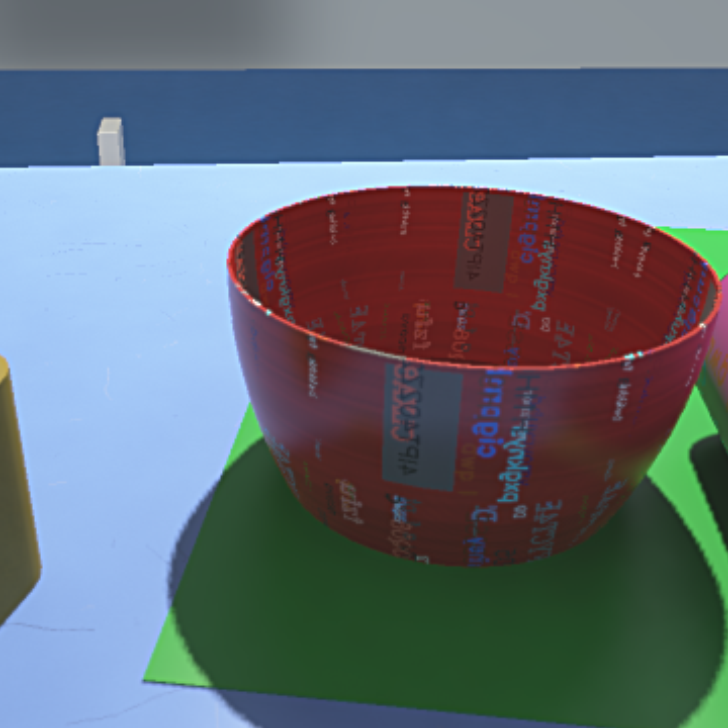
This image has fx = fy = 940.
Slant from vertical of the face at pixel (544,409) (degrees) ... 4
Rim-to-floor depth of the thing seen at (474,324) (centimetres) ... 5.8
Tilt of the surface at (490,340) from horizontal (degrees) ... 70
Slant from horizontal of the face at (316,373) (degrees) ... 87
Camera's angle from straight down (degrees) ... 62
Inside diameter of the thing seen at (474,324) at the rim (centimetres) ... 12.9
